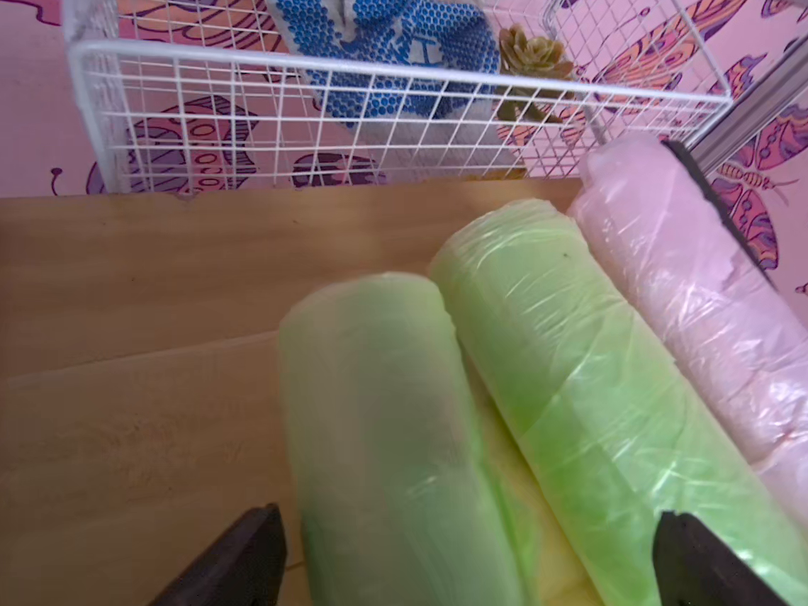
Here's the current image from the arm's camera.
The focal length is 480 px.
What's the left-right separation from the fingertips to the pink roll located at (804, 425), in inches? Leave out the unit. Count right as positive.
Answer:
+4
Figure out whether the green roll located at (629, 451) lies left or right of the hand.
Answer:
right
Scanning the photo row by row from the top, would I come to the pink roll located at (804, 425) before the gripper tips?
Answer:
yes
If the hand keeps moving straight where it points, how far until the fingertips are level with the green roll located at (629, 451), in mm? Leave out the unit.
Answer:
25
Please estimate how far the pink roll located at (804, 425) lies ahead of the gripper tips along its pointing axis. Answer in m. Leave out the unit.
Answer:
0.05
